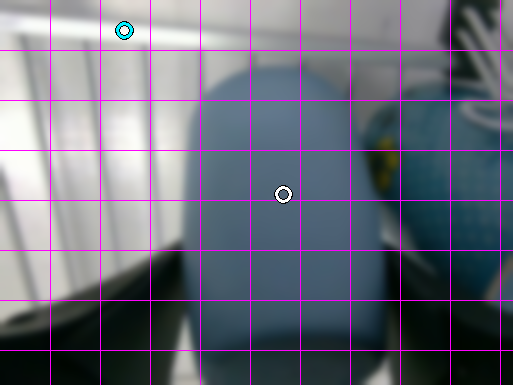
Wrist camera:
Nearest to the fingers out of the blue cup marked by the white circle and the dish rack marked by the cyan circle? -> The blue cup is nearest.
